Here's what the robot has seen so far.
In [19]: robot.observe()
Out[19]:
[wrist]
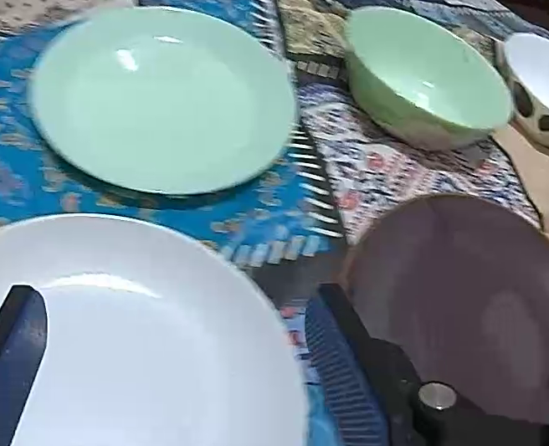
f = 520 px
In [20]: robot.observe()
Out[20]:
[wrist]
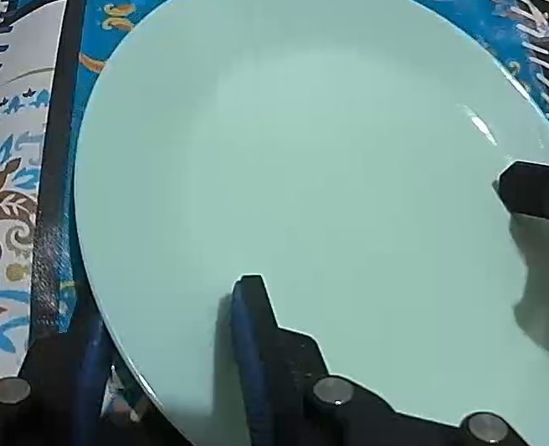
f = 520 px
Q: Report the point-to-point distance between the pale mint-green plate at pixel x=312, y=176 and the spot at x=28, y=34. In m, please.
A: about 0.108 meters
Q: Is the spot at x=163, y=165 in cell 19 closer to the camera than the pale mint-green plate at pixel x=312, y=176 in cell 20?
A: nope
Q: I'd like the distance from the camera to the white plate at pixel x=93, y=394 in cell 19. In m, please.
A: about 0.221 meters
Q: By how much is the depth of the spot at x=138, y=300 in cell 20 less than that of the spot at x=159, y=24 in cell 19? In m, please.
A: 0.264 meters
